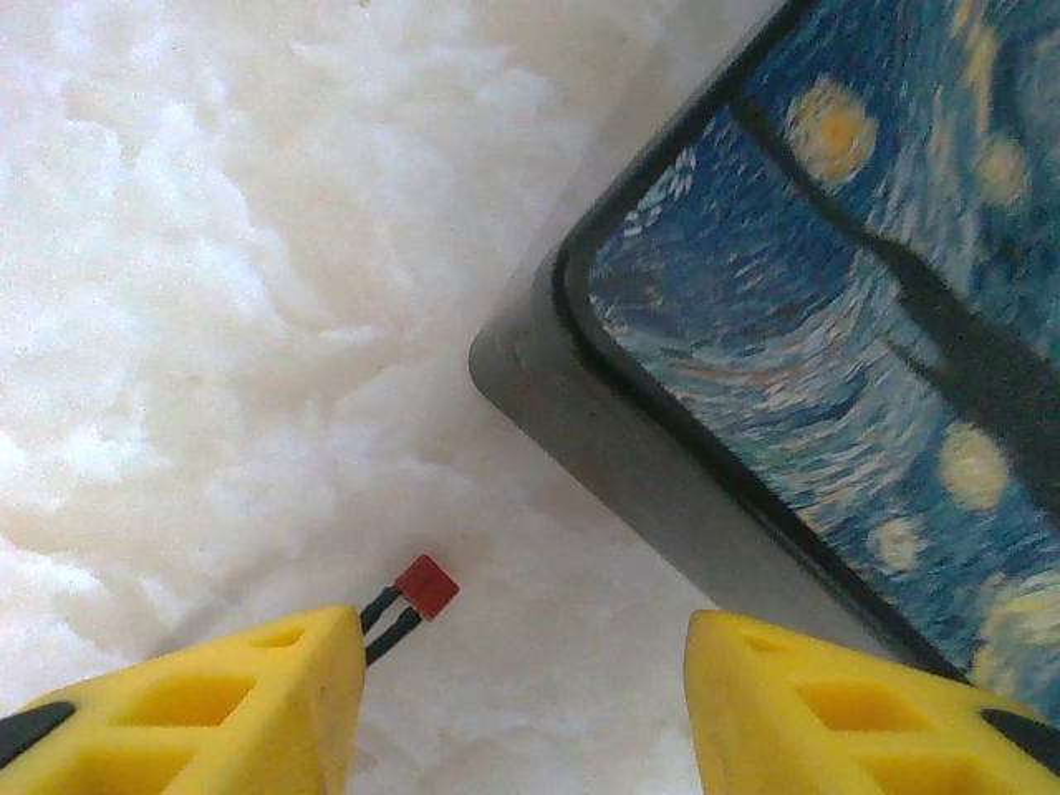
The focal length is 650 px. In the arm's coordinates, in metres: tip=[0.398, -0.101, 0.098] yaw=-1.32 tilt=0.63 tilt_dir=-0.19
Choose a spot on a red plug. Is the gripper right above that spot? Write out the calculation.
Red plug: at (428, 588)
Going straight down, the gripper lands at: (435, 568)
Gap right in the image: about -0.001 m
Gap up in the image: about -0.006 m
Image right, in the arm's axes = (cos(yaw), sin(yaw)) = (cos(-1.32), sin(-1.32)) = (0.248, -0.969)
Image up, in the arm's axes = (-sin(yaw), cos(yaw)) = (0.969, 0.248)
Move = gap right * image right + gap up * image up = -0.001 * (0.248, -0.969) + (-0.006) * (0.969, 0.248) = (-0.006, -0.001) m
Target = tip + move = (0.398, -0.101) + (-0.006, -0.001) = (0.392, -0.102) m
Distance to move = sqrt((-0.006)^2 + (-0.001)^2) = 0.006 m
Lined up (within 0.02 m)? 0.006 < 0.02, so yes
